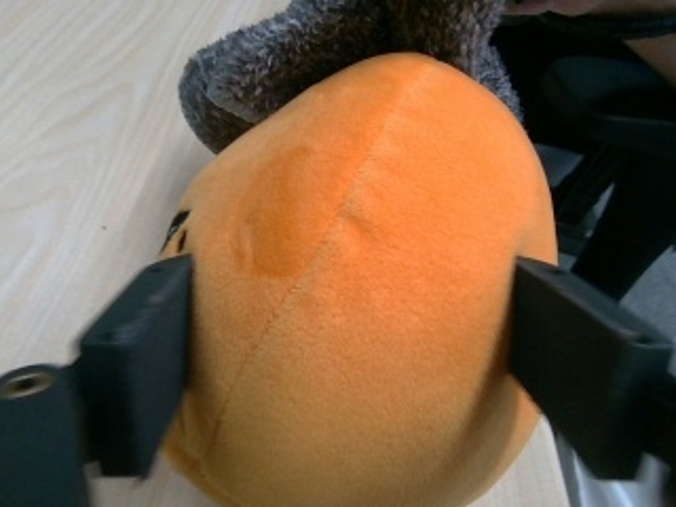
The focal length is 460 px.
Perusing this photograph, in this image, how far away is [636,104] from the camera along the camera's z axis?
1.087 feet

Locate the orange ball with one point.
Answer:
(358, 263)

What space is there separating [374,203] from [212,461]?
0.054 meters

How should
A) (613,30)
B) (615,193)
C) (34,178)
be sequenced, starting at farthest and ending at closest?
1. (615,193)
2. (613,30)
3. (34,178)

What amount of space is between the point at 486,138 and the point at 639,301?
149.1 cm

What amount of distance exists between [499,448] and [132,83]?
0.274m

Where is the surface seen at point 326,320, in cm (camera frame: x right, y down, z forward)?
(-0.2, 1.1, 7.7)

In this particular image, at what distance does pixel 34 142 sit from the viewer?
8.58 inches

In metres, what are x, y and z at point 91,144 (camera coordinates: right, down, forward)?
(-0.127, -0.056, 0.228)

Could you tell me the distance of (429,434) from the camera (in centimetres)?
8.2

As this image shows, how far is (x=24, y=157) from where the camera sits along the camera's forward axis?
21.0 centimetres

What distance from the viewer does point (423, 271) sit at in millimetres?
84

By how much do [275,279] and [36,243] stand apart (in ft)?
0.510

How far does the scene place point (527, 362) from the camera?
0.294ft

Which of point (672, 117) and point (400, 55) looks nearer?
point (400, 55)

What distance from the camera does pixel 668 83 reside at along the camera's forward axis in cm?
34.6

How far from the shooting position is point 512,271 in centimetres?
9.3

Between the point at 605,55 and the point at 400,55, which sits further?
the point at 605,55
